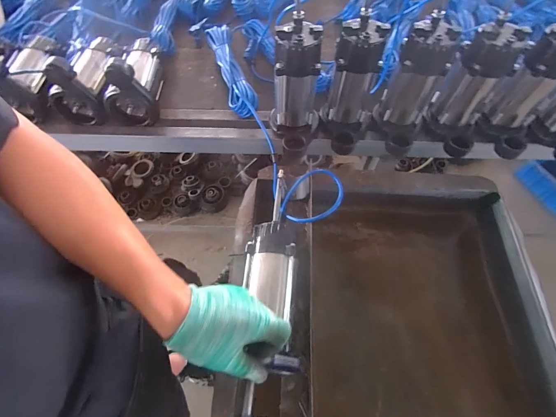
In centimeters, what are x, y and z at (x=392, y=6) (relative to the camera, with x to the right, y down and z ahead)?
(37.0, -65.4, 94.8)

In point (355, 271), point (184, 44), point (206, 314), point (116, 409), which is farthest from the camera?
point (184, 44)

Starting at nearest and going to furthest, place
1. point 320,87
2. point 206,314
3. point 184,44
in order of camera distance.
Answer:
point 206,314, point 320,87, point 184,44

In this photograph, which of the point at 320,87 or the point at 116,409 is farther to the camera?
the point at 320,87

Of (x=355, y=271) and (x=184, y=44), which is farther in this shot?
(x=184, y=44)

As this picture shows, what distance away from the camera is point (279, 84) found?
60.2cm

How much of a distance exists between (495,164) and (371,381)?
152.4 centimetres

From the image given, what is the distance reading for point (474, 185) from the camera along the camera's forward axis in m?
0.662

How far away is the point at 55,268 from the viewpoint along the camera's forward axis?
27.1 cm

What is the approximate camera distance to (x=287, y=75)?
1.855 feet

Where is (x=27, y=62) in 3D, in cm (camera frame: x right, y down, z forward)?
(-62.6, -36.6, 73.2)

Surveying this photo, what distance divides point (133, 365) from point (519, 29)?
86.3 centimetres

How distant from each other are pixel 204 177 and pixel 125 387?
1229 mm

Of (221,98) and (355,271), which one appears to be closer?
(355,271)

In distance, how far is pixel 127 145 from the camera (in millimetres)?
744

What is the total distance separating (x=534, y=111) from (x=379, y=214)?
400 mm

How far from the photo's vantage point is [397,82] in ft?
2.289

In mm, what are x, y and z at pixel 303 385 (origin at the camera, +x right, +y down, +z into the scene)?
(41, 288, 476)

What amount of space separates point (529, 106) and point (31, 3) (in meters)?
1.443

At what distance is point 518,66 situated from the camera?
557mm

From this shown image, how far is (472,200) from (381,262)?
0.845 ft

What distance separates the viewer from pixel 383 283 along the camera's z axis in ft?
2.138

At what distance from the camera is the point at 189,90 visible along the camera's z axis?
81.0cm
